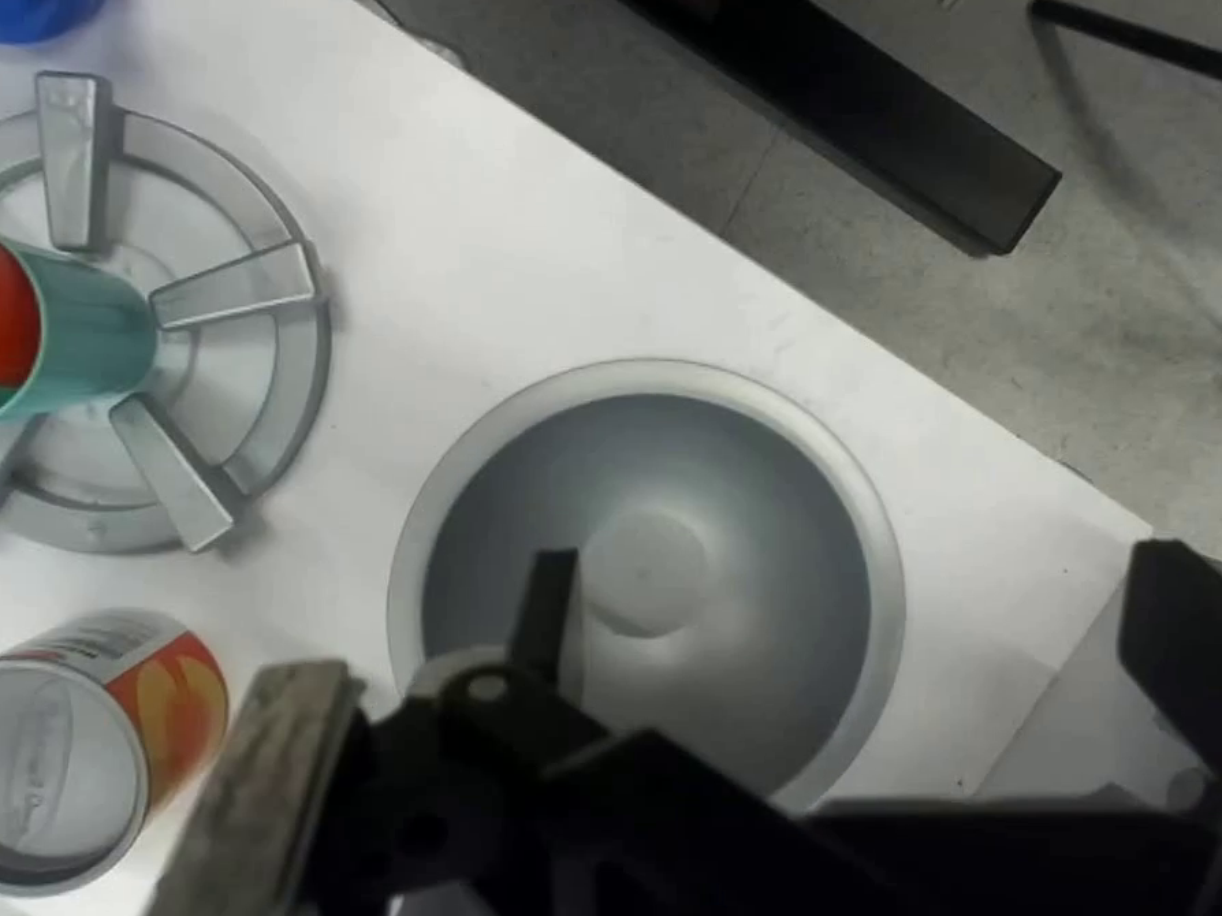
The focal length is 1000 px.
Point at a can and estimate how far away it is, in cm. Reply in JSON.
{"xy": [30, 764], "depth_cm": 27.5}
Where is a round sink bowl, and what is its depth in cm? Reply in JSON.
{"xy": [759, 576], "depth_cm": 34.4}
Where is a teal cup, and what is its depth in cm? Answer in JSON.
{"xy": [99, 321], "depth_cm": 27.0}
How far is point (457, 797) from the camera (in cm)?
11.3
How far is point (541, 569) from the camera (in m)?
0.15
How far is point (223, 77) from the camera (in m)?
0.32
